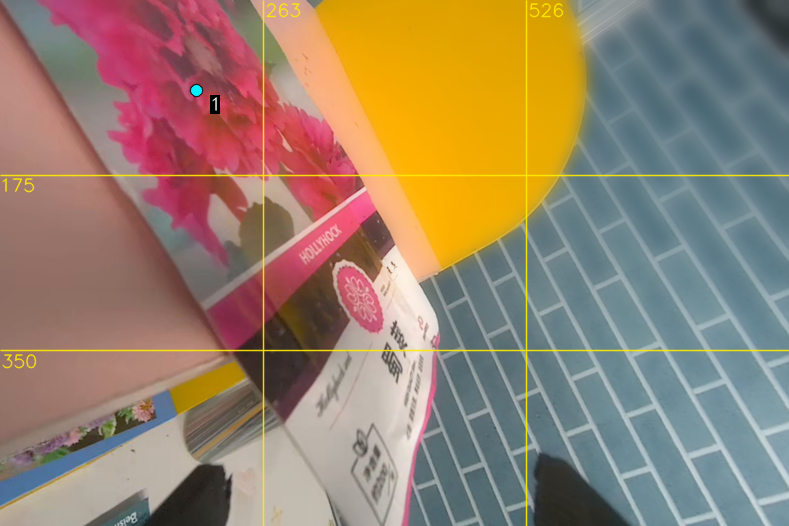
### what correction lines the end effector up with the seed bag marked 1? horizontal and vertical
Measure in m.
About 0.050 metres to the left and 0.069 metres up.

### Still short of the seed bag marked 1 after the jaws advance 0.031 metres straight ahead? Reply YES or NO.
YES

